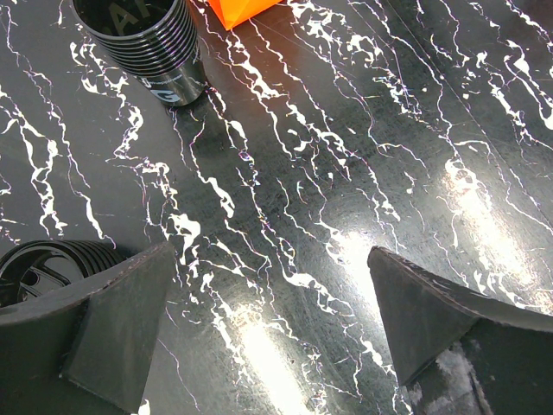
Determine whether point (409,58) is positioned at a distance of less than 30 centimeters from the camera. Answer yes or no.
No.

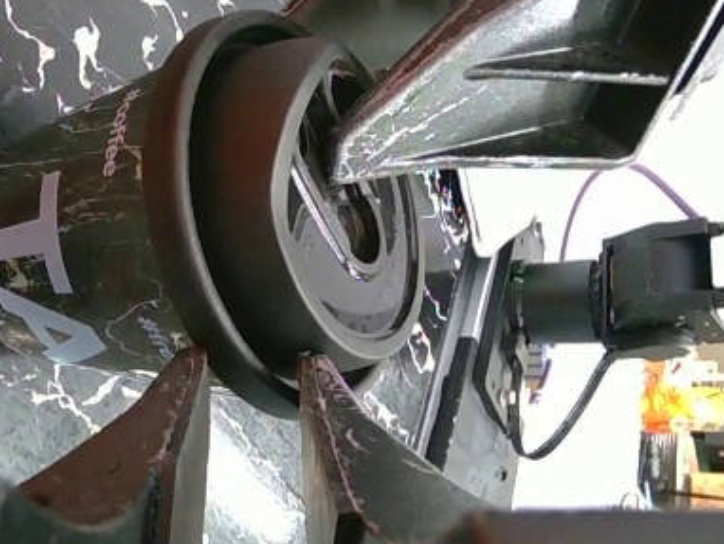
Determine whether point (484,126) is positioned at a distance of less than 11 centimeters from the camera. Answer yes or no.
No.

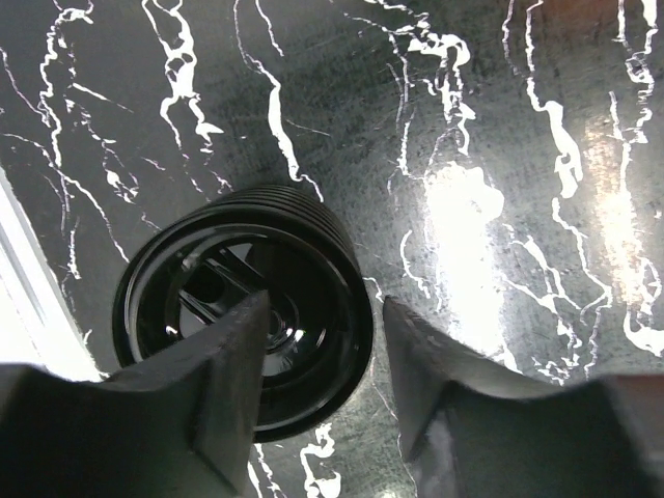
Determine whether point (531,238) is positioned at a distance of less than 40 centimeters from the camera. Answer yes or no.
Yes.

